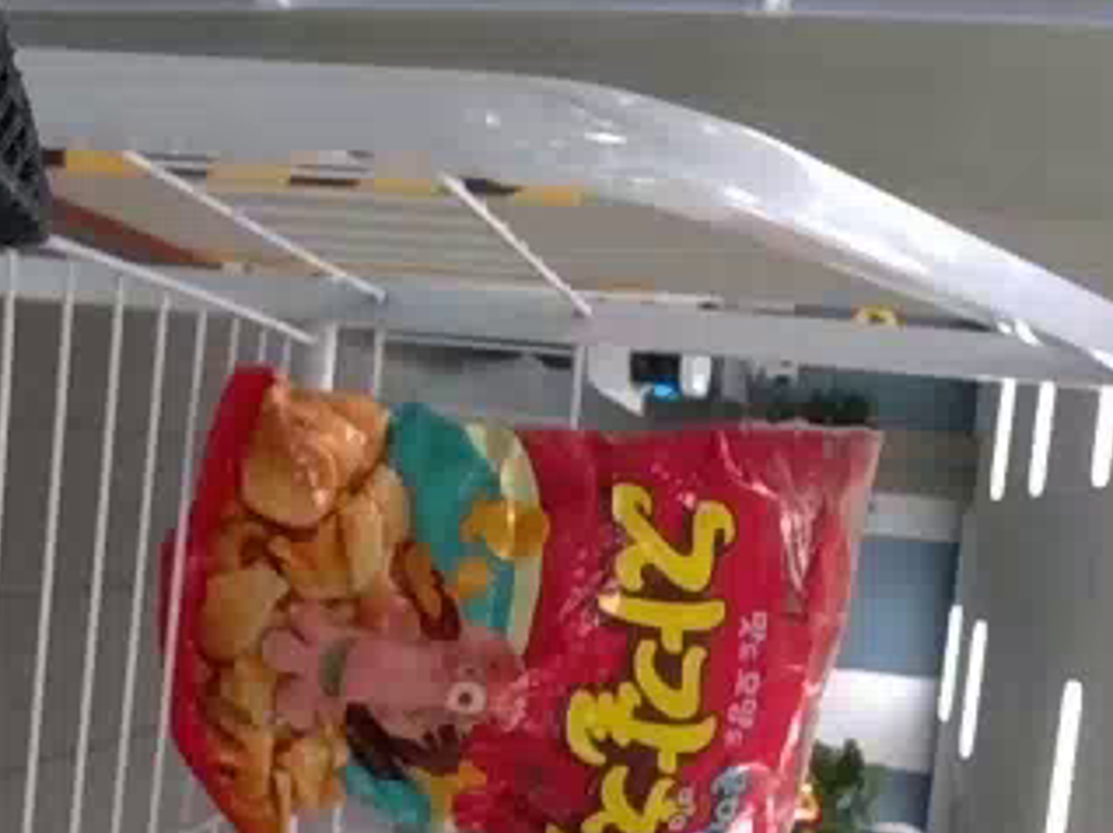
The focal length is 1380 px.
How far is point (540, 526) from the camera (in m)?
0.42
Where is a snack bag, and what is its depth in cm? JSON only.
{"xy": [547, 642], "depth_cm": 40.7}
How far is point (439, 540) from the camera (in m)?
0.42
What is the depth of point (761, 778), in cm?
44.8
